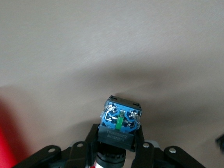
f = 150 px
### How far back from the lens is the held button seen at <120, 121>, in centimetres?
Roughly 14.1 centimetres from the viewpoint.

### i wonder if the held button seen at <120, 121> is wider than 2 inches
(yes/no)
no

